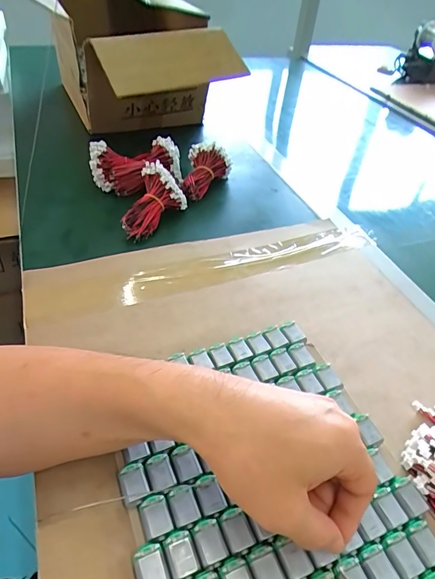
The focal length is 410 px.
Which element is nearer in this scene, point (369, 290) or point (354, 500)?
point (354, 500)

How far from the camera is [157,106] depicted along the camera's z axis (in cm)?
71.9

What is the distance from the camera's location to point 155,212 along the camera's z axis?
1.745 feet

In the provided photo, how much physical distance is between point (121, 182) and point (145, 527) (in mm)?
447

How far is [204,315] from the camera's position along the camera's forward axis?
431mm

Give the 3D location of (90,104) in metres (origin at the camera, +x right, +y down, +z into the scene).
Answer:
(-0.207, -0.302, 0.666)

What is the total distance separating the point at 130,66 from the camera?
1.690ft

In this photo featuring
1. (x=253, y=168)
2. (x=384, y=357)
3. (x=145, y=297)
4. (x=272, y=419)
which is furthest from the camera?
(x=253, y=168)

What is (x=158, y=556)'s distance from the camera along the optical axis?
0.257 meters

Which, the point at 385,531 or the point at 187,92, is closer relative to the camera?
the point at 385,531

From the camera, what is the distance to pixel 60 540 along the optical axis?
0.274m

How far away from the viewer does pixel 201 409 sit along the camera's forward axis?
230mm

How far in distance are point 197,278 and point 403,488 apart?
283 millimetres

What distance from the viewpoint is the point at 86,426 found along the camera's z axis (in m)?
0.259

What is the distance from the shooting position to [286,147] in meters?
1.600

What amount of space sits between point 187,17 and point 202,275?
478 mm

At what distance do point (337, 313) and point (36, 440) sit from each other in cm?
31.8

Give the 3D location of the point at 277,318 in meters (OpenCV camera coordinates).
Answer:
(0.064, 0.031, 0.436)

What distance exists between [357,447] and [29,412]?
0.662 ft

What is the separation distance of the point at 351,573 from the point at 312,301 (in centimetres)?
26.2

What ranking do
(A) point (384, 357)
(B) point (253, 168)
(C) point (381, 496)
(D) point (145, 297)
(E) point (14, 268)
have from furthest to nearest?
1. (E) point (14, 268)
2. (B) point (253, 168)
3. (D) point (145, 297)
4. (A) point (384, 357)
5. (C) point (381, 496)

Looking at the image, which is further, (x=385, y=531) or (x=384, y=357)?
(x=384, y=357)

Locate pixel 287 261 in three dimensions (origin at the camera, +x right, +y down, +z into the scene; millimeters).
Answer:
(87, -35, 506)
